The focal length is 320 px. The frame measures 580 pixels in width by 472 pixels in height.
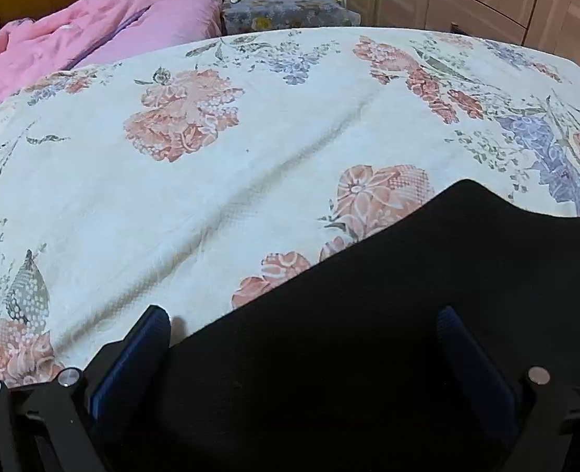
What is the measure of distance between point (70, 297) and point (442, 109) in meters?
0.26

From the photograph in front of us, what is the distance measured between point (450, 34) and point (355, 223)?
0.33 m

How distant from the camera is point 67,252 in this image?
14.4 cm

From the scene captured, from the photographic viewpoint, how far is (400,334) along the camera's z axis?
0.09 metres

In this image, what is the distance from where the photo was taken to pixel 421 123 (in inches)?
7.64

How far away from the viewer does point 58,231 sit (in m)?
0.15

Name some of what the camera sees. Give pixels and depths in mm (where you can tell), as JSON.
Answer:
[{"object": "pink quilt", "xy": [43, 37]}, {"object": "floral bedsheet", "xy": [211, 200], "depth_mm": 160}]

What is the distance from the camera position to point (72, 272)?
0.450 ft

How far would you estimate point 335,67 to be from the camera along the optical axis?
23.8cm

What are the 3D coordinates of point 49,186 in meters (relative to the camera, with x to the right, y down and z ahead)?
(-0.166, -0.032, 0.175)

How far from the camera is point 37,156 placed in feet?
0.64

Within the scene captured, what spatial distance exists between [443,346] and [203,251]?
10.6cm

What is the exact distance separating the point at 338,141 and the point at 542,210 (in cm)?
13.4

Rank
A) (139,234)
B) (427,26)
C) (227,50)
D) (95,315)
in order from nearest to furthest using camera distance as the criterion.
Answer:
(95,315), (139,234), (227,50), (427,26)

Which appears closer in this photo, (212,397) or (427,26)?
(212,397)

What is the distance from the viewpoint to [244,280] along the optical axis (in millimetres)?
135

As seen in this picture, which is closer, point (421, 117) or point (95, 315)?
point (95, 315)

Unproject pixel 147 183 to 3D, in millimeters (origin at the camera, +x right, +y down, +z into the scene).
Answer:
(-81, -29, 169)
